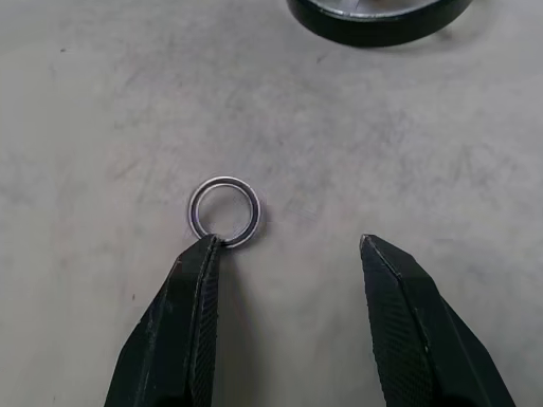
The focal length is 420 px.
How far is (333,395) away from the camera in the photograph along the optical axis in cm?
9.4

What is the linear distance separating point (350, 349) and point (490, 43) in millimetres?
131

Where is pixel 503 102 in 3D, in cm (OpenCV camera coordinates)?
(7.8, -3.4, 14.4)

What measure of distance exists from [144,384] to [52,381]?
2.02 inches

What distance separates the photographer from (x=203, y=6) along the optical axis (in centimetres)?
17.4

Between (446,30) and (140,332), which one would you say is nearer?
(140,332)

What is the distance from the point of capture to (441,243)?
0.11m

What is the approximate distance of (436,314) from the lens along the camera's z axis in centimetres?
7.3

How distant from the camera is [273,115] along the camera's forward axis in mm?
139

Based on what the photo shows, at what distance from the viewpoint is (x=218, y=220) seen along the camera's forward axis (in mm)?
117

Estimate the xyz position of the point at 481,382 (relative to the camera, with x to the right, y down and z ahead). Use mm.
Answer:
(31, 26, 64)

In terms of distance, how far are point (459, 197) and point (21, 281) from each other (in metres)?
0.12

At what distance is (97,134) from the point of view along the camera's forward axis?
134 mm

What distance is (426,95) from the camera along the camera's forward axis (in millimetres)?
145

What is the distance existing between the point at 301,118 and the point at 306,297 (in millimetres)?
61

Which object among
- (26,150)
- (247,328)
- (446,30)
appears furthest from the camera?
(446,30)

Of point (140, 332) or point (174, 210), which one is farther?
point (174, 210)
